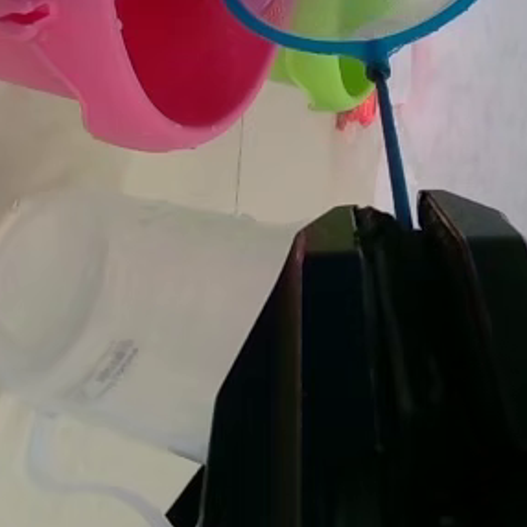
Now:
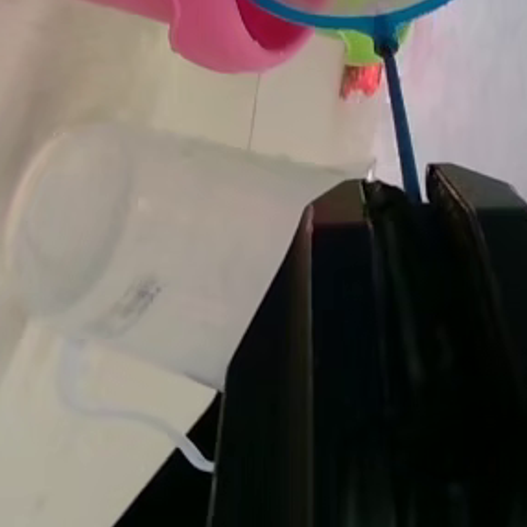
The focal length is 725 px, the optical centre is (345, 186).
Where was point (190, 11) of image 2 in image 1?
moved
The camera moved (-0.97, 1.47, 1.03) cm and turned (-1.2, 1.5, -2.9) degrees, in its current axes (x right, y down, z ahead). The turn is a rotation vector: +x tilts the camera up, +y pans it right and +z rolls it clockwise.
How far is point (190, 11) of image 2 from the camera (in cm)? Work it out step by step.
Match in image 1: it moved, so can't triangulate
Depth by eye: about 16.0 cm
